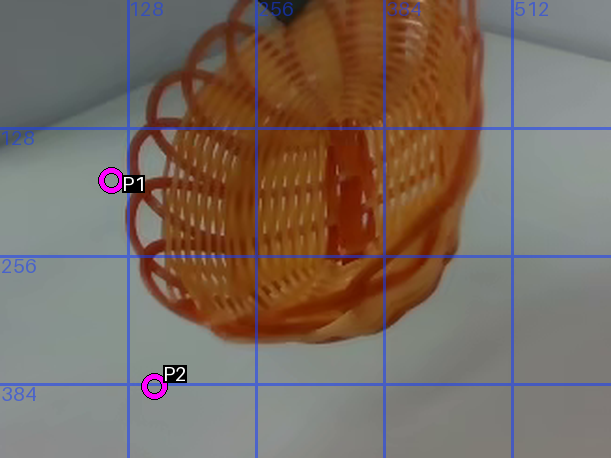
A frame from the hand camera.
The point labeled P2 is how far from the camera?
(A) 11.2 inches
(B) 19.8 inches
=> B
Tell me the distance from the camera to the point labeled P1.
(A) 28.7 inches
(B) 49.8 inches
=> A
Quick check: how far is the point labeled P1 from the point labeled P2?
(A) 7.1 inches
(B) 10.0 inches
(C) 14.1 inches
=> B
